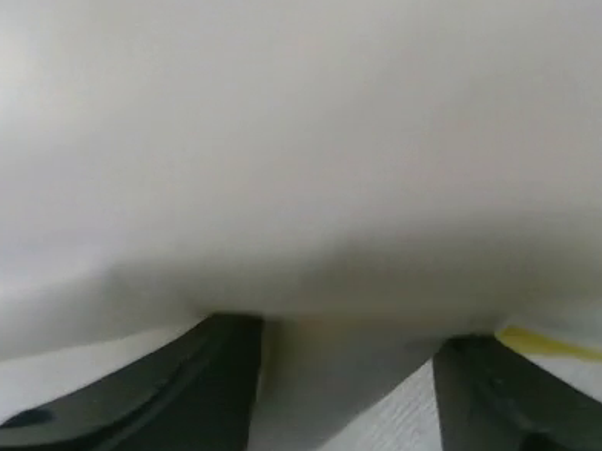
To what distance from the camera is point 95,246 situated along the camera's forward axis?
0.175 metres

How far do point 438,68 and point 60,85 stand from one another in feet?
0.365

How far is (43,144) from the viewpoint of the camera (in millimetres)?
182

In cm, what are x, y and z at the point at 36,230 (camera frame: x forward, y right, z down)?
(17.8, -7.4, 0.2)

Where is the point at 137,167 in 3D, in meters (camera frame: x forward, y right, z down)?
(0.178, -0.046, -0.016)

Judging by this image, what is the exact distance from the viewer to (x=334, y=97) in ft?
0.589

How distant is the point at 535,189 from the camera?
174 millimetres

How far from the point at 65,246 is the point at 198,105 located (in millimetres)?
55

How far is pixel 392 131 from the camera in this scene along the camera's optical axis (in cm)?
17.7

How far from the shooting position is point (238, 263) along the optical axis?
17.3 centimetres

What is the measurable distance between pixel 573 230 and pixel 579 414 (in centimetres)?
11.2

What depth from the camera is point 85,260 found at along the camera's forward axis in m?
0.175

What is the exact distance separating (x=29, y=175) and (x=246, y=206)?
6.2cm

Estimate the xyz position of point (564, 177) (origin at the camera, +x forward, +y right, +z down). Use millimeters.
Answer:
(175, 80, -15)

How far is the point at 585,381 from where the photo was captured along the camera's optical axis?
18.8cm

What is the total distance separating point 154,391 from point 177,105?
0.362 ft

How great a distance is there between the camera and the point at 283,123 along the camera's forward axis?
17.8cm

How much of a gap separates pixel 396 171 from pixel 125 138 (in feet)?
0.259
